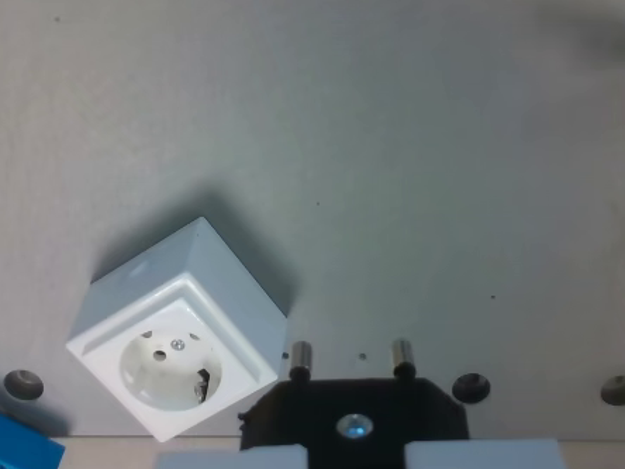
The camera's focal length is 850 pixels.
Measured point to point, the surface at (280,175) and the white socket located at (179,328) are 7.5 cm apart.
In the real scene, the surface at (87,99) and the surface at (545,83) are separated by 17.8 cm, point to point.
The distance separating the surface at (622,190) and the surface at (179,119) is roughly 18.3 cm.
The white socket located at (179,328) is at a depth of 33.1 cm.
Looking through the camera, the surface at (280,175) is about 35.2 cm away.
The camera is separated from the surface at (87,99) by 33.9 cm.
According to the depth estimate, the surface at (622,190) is 35.4 cm from the camera.
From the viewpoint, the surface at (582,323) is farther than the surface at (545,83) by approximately 5.1 cm.
